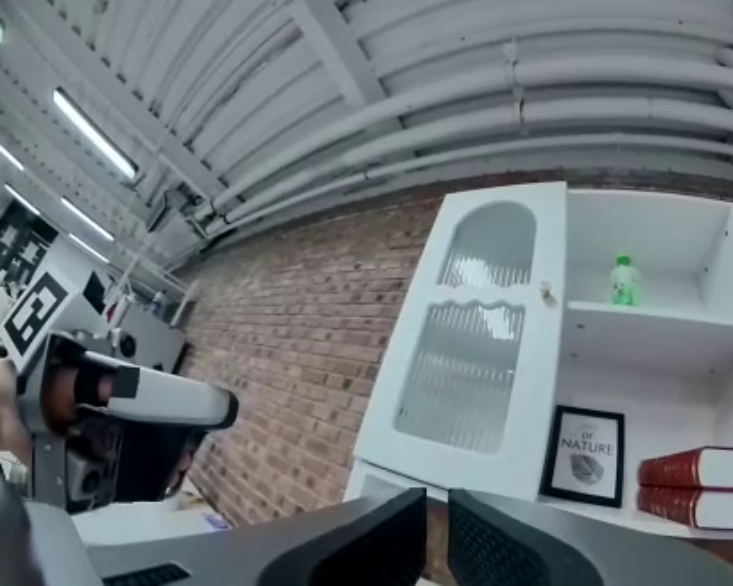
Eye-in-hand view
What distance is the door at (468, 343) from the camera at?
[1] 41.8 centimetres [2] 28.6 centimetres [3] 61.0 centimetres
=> [1]
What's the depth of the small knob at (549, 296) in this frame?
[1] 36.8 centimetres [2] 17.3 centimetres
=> [1]
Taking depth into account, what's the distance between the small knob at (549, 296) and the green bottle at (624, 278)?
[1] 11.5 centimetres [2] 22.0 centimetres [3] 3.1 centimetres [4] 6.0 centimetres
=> [2]
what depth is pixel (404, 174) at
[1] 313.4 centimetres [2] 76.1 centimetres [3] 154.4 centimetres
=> [3]
